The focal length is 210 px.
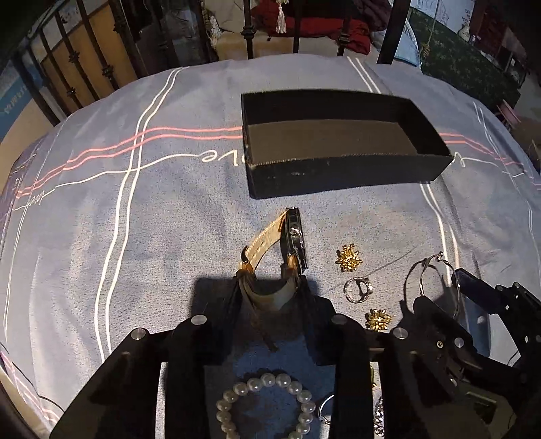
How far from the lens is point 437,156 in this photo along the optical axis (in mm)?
134

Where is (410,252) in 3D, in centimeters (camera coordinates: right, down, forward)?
(11.8, 2.1, 14.5)

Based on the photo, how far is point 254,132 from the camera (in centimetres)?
19.6

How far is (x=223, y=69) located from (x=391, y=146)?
0.255 m

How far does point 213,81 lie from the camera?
0.226m

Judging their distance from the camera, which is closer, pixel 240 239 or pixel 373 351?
pixel 373 351

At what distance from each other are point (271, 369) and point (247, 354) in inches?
0.76

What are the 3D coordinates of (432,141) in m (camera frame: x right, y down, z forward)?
(0.176, -0.093, 0.158)

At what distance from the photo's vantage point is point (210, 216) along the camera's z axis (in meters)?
0.160

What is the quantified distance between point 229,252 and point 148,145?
0.509 ft

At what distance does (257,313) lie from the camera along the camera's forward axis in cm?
12.2

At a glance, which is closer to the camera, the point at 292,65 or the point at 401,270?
the point at 401,270

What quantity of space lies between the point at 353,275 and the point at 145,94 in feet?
1.191

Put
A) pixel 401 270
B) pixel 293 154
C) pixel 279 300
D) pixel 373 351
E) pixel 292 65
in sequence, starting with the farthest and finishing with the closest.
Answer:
pixel 292 65 → pixel 293 154 → pixel 401 270 → pixel 279 300 → pixel 373 351

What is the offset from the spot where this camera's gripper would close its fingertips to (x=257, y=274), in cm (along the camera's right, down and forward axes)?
(-0.8, -0.2, 1.2)

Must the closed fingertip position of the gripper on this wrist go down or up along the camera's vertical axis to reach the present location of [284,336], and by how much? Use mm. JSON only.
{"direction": "down", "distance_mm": 36}

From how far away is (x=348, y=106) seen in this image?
0.612 ft

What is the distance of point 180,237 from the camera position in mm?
153

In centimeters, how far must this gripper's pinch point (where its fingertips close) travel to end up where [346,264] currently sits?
5.9

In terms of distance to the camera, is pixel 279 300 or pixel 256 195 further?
pixel 256 195

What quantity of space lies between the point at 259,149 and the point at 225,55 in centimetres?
90.0

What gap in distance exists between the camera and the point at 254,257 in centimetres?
13.7

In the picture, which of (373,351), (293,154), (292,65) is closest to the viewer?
(373,351)

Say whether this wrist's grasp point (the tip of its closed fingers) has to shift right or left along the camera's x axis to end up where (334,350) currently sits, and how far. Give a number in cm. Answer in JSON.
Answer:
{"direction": "right", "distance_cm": 2.6}

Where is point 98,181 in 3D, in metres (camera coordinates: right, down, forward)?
(-0.195, -0.053, 0.173)

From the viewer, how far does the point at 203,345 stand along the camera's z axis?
0.068 meters

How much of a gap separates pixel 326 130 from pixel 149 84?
0.303 m
